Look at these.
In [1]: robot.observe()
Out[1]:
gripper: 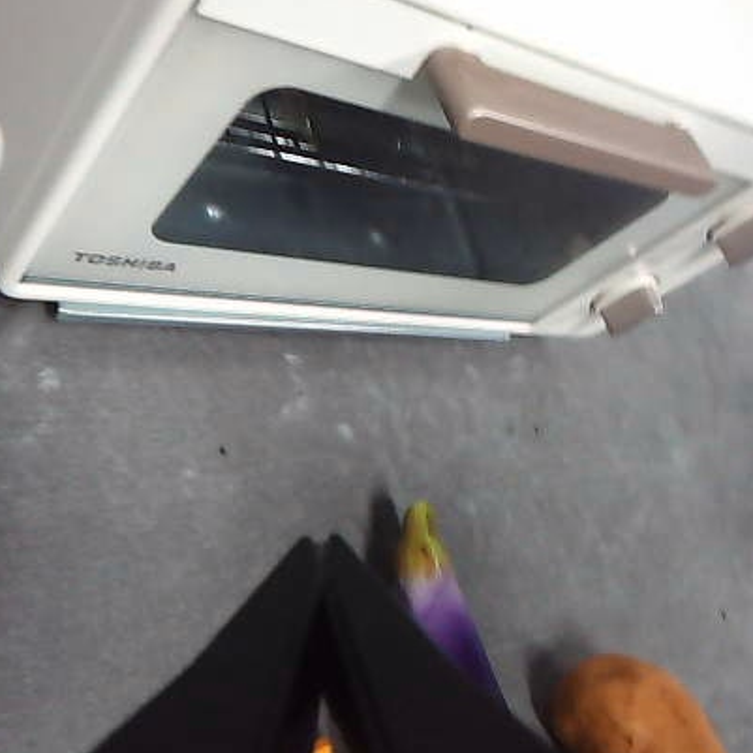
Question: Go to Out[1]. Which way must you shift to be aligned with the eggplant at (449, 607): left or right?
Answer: right

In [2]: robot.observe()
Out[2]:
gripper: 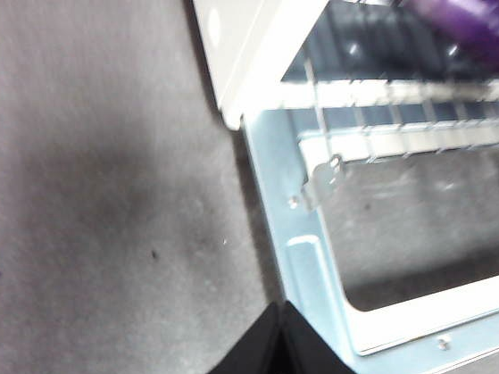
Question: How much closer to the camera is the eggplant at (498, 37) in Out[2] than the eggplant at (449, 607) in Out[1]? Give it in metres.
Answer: 0.103

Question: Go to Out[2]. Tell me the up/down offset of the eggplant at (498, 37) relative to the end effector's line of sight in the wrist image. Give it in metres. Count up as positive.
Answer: 0.086

